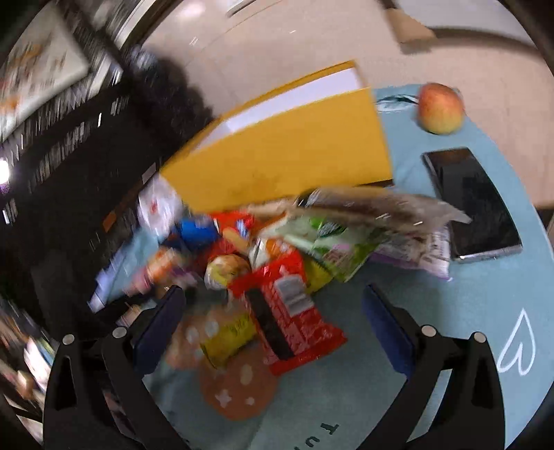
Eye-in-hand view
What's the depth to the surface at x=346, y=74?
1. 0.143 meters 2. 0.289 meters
2
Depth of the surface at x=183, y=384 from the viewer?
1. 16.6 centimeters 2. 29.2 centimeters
1
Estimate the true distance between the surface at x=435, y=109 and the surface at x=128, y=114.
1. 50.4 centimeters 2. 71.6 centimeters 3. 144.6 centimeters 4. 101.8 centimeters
2
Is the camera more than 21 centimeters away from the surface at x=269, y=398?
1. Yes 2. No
2
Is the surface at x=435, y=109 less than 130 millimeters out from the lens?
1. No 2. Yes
1
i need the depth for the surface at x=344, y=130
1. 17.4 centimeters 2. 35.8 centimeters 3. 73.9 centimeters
1
